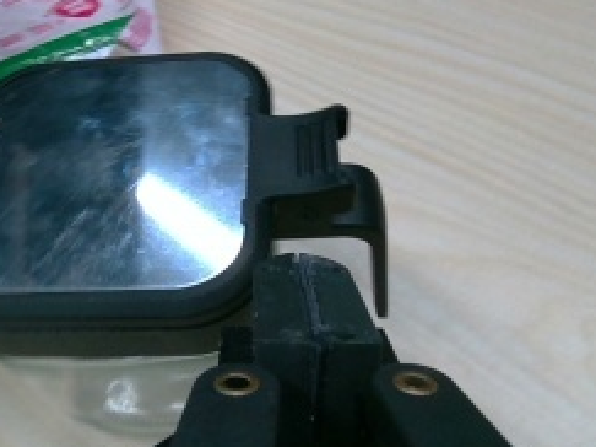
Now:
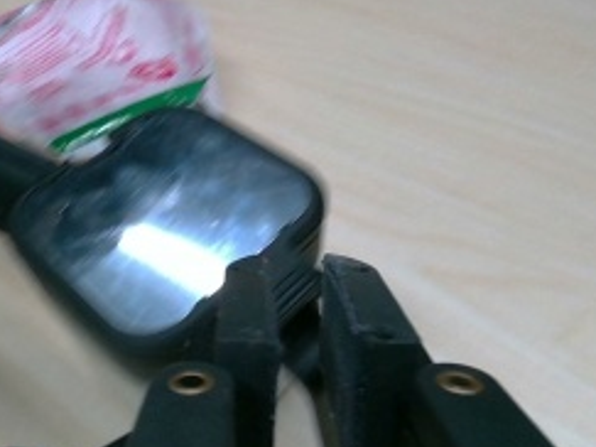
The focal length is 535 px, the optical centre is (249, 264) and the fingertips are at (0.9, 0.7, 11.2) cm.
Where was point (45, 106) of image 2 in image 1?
out of view
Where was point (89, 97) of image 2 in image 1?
[2, 36]
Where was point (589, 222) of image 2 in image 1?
[576, 193]
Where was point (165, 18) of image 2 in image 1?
out of view
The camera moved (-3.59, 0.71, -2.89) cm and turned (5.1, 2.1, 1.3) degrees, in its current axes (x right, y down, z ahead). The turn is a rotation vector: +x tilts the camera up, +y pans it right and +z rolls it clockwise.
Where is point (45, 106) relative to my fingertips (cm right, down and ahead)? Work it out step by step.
Same point in image 1: out of view, so can't triangulate
Depth ≈ 24.5 cm
Right of the camera = (x - centre x) · depth / focal length = (45 - 249) · 24.5 / 535 = -9.3 cm
Down from the camera = (y - centre y) · depth / focal length = (106 - 264) · 24.5 / 535 = -7.2 cm
From the fingertips = (right, down, depth) - fingertips = (-9.3, -7.2, 24.5) - (0.9, 0.7, 11.2) = (-10.2, -7.9, 13.3) cm
Would closing now pinch that exact spot? no
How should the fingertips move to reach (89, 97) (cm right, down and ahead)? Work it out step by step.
Same point in image 1: (2, 36)
Lens distortion: small
With the camera's turn undone = (2, 36) rotated by (-5.1, -2.1, -1.3) degrees = (-18, 93)
Parallax in x = -18 - 89 = -107 px
Pixels from centre = -18 - 249 = -267 px
Depth = (focal length · move right - pixels from centre · move ahead) / parallax = (535 · (-3.59) - (-267) · (-2.89)) / (-107) = (-1920.65 - 771.63) / (-107) = -2692.28 / (-107) = 25.2 cm
Right of the camera = (x - centre x) · depth / focal length = (89 - 249) · 25.2 / 535 = -7.5 cm
Down from the camera = (y - centre y) · depth / focal length = (97 - 264) · 25.2 / 535 = -7.9 cm
From the fingertips = (right, down, depth) - fingertips = (-7.5, -7.9, 25.2) - (0.9, 0.7, 11.2) = (-8.4, -8.6, 14.0) cm
Would closing now pinch that exact spot? no
